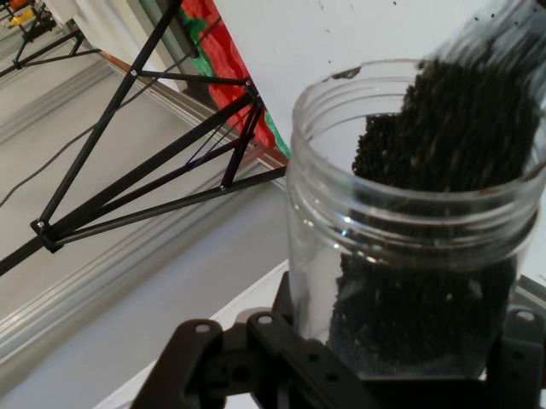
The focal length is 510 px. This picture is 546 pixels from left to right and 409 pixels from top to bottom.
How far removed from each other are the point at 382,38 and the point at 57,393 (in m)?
0.807

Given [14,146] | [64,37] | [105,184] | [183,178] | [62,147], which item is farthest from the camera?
[64,37]

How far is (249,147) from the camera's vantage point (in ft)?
3.805

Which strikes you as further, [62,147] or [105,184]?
[62,147]

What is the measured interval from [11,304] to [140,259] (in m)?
0.296

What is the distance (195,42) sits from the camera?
108.1 centimetres

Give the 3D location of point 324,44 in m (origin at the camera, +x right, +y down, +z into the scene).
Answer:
(0.051, -0.159, 0.514)

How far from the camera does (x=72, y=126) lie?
6.689 feet

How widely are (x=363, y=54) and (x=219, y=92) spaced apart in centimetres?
74.7

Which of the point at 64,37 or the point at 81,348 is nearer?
the point at 81,348

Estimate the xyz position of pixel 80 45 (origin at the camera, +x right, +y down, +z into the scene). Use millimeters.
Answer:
(-1017, -842, 2751)

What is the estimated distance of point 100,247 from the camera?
3.607 ft

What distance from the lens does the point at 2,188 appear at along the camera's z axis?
1807mm

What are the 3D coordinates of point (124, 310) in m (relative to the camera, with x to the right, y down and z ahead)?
(-0.284, 0.204, 0.995)

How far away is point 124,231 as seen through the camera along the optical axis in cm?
109.2

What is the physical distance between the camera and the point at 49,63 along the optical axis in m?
2.785

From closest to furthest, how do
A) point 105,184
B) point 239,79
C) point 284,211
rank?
1. point 239,79
2. point 284,211
3. point 105,184

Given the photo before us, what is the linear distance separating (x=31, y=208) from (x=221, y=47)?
954mm

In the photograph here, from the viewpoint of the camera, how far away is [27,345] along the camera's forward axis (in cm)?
100.8

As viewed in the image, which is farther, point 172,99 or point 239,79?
point 172,99

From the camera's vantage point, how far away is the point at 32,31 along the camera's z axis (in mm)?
2779

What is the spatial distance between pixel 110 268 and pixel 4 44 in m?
2.280
